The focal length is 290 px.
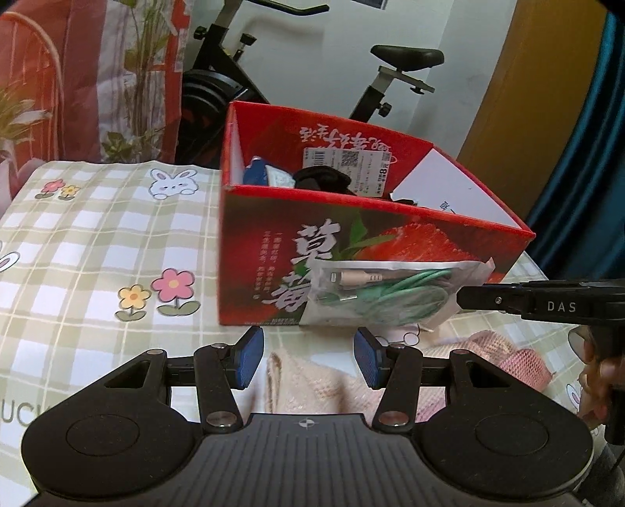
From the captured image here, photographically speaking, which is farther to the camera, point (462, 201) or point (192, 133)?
point (192, 133)

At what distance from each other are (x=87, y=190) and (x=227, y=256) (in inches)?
12.23

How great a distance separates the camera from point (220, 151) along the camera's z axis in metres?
1.00

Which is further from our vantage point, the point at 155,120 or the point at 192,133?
the point at 192,133

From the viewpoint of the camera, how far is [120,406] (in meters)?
0.06

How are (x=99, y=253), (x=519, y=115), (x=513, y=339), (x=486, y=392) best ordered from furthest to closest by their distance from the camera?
(x=519, y=115)
(x=513, y=339)
(x=99, y=253)
(x=486, y=392)

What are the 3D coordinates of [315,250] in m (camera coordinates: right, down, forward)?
(0.005, -0.009, 0.194)

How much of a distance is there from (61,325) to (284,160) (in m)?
0.33

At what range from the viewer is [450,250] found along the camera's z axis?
22.4 centimetres

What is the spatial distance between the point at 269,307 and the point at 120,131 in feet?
2.14

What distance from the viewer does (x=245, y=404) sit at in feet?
0.62

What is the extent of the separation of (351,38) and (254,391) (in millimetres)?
1286

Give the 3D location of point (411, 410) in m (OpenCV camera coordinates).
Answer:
(0.026, 0.036, 0.063)

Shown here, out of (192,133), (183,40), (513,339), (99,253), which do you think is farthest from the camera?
(192,133)

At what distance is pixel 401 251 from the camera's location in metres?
0.21

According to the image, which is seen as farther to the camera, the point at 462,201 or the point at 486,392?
the point at 462,201

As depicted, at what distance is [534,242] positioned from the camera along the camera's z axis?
74.8cm

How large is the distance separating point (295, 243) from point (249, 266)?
0.117 ft

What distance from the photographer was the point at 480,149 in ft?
2.08

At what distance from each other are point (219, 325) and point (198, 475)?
20.1cm

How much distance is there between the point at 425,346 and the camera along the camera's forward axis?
0.883ft

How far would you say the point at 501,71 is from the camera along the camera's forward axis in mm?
501

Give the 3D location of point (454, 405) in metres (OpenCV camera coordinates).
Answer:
(0.037, 0.036, 0.061)
